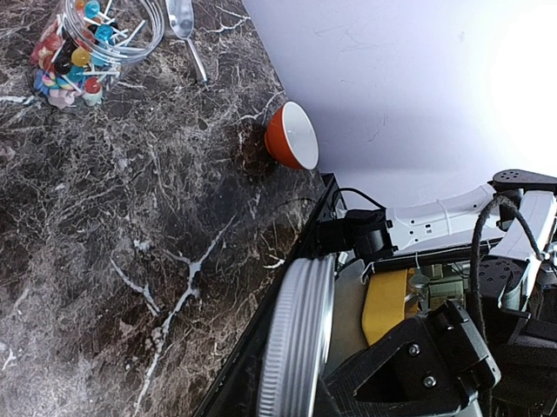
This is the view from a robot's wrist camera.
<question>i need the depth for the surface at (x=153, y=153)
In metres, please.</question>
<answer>~0.292 metres</answer>
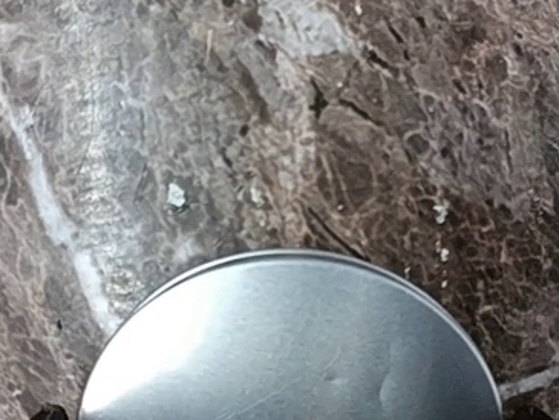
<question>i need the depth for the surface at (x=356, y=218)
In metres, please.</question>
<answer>~0.102 metres</answer>
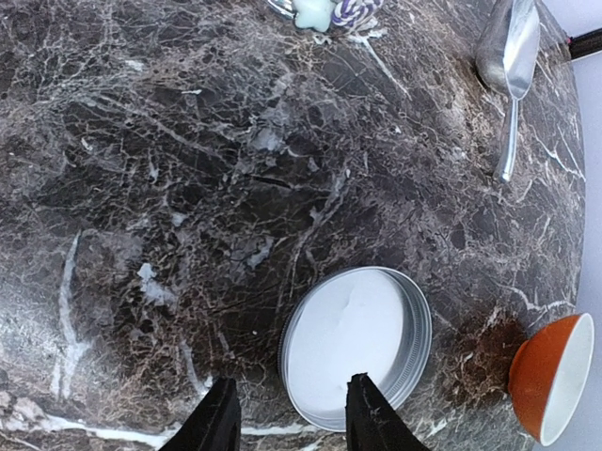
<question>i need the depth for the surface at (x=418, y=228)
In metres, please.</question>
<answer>~0.172 metres</answer>
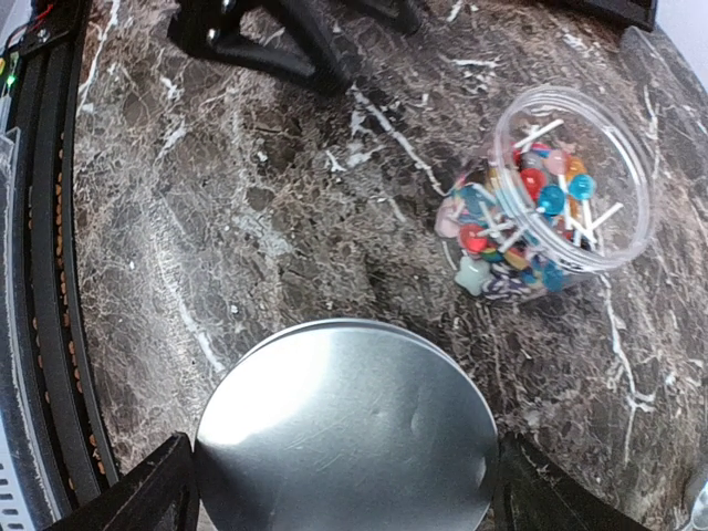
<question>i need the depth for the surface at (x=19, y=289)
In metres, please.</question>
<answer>~0.193 metres</answer>
